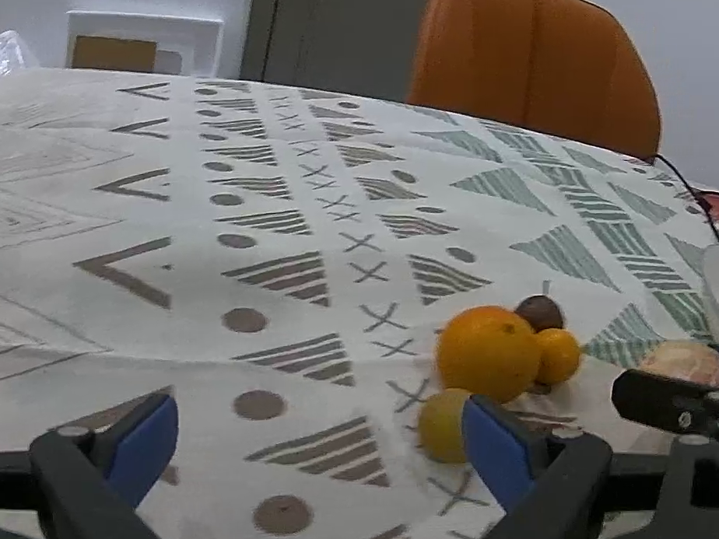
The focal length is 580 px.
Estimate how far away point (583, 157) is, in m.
0.536
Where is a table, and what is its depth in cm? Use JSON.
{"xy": [96, 229], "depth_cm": 26.5}
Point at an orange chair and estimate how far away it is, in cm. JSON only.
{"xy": [531, 58], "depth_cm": 81.5}
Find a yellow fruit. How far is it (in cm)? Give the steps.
Pixel: (442, 424)
Edges: (440, 463), (444, 391)
Apparent size = √((444 - 440)² + (463 - 391)²) = 72 px
Real size ≈ 2.6 cm
Distance = focal length × real size / apparent size = 580 × 2.6 / 72 = 20.9 cm
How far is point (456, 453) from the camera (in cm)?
19.2
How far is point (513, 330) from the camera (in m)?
0.216
